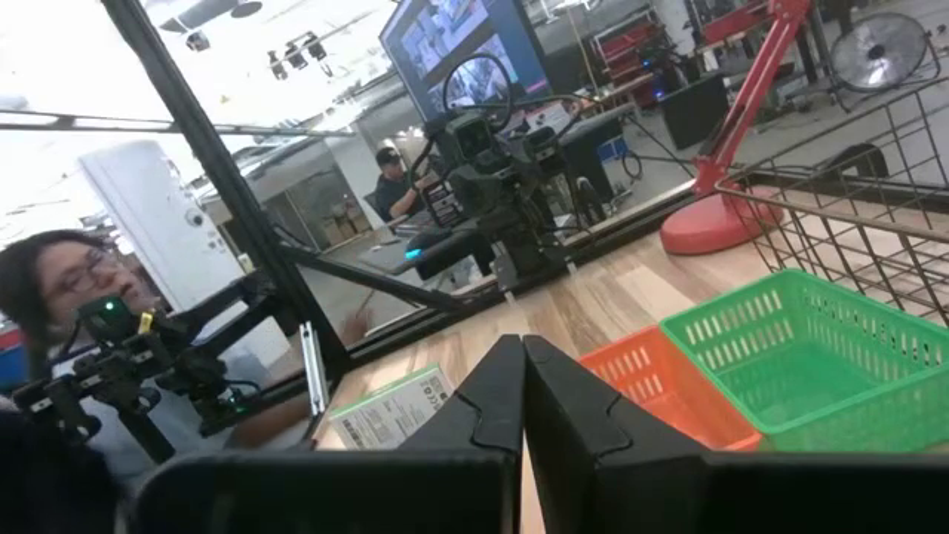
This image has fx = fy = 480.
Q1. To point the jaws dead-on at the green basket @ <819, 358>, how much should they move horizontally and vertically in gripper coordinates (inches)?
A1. The sideways and vertical offset from the gripper's axis to the green basket @ <819, 358> is 9 inches to the right and 5 inches down.

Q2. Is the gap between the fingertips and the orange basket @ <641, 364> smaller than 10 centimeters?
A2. no

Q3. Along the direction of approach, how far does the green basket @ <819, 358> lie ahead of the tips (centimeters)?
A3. Estimated 20 centimeters.

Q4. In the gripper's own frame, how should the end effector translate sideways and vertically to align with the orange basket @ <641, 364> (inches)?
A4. You'd move 5 inches to the right and 6 inches down.

